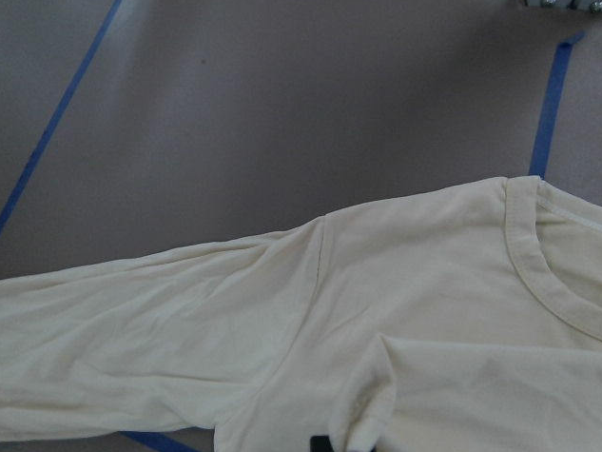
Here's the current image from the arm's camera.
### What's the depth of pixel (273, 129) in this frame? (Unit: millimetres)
346 millimetres

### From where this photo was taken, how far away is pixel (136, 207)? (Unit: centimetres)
35.0 centimetres

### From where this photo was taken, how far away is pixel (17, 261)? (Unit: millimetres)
356 millimetres

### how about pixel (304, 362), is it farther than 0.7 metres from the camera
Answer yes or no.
no

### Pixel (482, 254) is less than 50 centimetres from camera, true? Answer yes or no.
yes

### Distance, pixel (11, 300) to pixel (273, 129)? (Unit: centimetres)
24.4 centimetres

